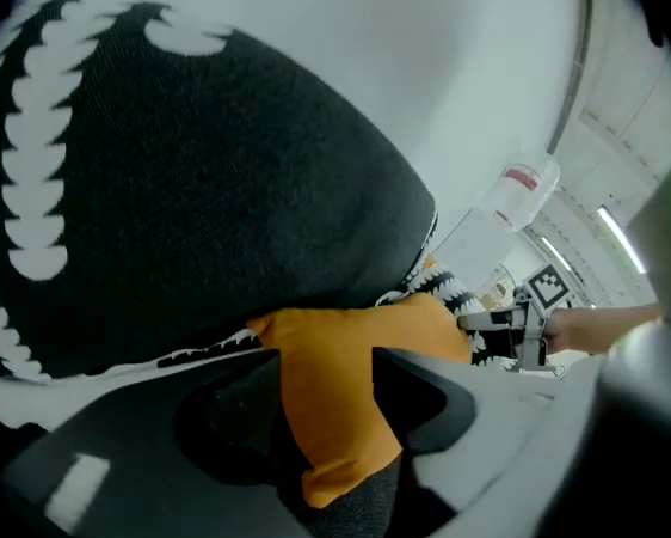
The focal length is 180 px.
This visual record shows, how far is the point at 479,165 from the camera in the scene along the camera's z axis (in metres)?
0.49

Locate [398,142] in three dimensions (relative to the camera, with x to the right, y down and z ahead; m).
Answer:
(0.104, -0.207, 0.252)

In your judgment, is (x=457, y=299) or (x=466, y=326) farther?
(x=457, y=299)

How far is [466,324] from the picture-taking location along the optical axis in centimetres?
26.0

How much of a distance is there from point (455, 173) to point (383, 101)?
0.39 metres

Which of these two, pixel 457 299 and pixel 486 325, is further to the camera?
pixel 457 299

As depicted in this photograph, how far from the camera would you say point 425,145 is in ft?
0.95

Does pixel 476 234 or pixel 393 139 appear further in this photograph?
pixel 476 234

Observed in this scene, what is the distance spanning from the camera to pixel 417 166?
323 millimetres

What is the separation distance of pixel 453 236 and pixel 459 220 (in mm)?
107

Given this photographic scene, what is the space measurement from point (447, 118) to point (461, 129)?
0.286 feet

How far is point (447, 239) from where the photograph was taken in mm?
900

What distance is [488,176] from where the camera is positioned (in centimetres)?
62.4

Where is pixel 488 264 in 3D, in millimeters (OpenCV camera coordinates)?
(848, -20, 827)

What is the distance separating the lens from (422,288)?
0.40 m

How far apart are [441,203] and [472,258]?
54.5 centimetres

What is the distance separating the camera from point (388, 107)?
7.66 inches

